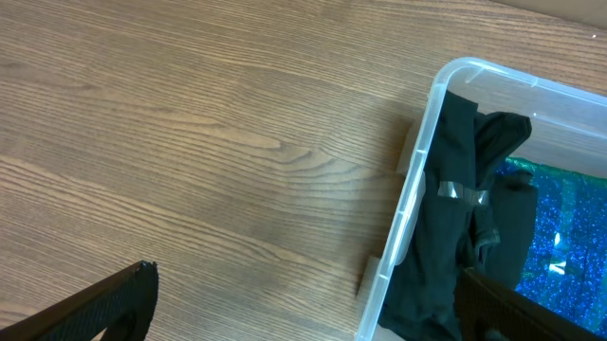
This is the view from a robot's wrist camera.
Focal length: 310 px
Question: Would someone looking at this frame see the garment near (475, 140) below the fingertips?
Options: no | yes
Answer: no

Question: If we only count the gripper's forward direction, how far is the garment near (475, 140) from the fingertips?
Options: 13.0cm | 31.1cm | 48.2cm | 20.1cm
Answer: 20.1cm

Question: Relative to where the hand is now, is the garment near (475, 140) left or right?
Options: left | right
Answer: right

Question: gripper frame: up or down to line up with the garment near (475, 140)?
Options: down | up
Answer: down

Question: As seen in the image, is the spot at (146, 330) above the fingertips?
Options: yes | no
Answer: no

